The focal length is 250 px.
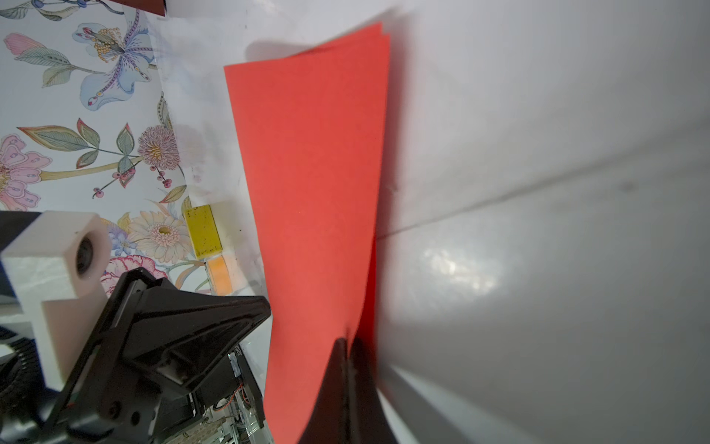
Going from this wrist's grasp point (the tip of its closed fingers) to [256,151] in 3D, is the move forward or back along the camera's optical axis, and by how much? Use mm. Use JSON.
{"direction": "forward", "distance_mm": 23}

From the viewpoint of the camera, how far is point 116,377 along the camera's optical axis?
13.6cm

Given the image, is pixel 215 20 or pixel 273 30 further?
pixel 215 20

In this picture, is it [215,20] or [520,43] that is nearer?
[520,43]

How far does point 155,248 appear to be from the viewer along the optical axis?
0.59 meters

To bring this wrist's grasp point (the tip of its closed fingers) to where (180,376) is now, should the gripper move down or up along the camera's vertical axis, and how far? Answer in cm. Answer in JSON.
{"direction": "down", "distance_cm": 5.7}

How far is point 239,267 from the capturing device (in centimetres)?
25.5

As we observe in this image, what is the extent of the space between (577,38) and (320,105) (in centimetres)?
5.5

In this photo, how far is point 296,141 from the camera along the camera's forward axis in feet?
0.28

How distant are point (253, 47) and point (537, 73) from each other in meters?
0.11

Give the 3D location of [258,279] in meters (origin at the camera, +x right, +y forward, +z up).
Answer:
(-0.071, 0.201, -0.053)

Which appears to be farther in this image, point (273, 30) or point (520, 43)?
point (273, 30)

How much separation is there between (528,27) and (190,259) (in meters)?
0.75

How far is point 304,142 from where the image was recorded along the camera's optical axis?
0.08m

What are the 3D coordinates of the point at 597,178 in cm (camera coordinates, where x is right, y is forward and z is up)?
(3.4, 3.3, 0.4)

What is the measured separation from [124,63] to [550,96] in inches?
27.60

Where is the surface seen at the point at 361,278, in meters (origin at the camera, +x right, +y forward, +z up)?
(0.005, 0.077, -0.020)

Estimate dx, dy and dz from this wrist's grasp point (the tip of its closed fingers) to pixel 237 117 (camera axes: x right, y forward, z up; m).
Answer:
(-0.054, 0.033, 0.095)

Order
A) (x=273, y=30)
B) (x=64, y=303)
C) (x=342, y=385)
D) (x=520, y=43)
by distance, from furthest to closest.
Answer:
(x=64, y=303) > (x=273, y=30) > (x=342, y=385) > (x=520, y=43)

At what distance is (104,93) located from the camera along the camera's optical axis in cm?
48.2

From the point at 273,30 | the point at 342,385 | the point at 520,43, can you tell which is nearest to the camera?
the point at 520,43

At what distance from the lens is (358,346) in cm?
8.5

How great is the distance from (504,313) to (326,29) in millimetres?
76

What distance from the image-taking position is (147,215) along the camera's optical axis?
56.5cm

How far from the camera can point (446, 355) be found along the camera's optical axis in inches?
2.42

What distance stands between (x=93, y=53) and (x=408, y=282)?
0.69 m

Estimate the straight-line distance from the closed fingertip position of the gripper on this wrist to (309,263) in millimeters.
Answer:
34
